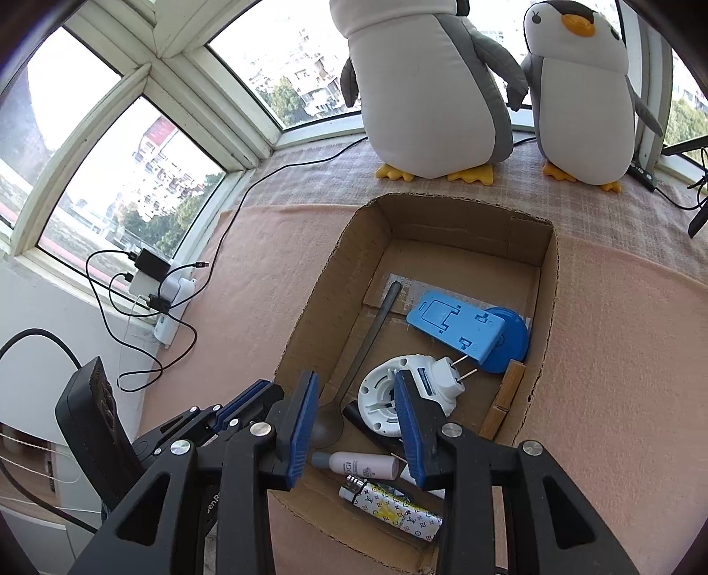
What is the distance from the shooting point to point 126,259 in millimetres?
367

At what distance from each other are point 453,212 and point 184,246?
51.8cm

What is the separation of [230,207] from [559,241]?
55.3 cm

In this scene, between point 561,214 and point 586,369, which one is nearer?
point 586,369

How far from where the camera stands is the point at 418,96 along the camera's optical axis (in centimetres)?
20.1

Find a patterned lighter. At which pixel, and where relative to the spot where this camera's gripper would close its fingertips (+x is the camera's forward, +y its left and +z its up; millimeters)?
[390, 509], offset (24, -23, -105)

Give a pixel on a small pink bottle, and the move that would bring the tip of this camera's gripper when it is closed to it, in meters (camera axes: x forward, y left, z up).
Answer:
[363, 465], offset (0.052, -0.005, -0.082)

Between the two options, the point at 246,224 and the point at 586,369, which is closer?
the point at 586,369

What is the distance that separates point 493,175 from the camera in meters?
0.26

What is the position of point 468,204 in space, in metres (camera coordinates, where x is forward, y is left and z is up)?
(0.187, -0.087, 0.080)

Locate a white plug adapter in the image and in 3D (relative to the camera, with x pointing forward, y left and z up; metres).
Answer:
(447, 378), at (0.169, -0.061, -0.047)

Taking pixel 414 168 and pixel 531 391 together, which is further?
pixel 414 168

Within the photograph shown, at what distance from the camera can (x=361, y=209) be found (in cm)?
23.1

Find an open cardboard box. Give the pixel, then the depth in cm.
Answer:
[310,319], 21.8 cm

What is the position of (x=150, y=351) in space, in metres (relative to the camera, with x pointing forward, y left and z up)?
(0.406, 0.388, -0.083)

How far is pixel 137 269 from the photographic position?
37.9cm

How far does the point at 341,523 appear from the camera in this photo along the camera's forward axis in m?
0.15

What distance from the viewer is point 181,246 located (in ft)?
1.58

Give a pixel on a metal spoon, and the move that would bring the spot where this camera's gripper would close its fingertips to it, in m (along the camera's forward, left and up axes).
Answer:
(372, 336), offset (0.116, -0.014, 0.010)

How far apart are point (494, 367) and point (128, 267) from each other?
1.854 ft

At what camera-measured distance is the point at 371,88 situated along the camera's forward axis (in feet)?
0.71

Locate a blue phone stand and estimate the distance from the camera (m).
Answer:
[456,323], 0.193 m

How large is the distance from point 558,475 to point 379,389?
141mm
